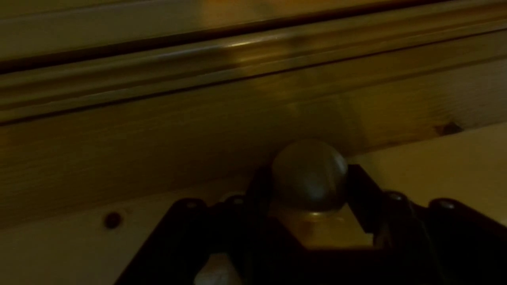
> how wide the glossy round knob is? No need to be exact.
The glossy round knob: about 4 cm.
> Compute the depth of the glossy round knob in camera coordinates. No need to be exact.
Roughly 15 cm.
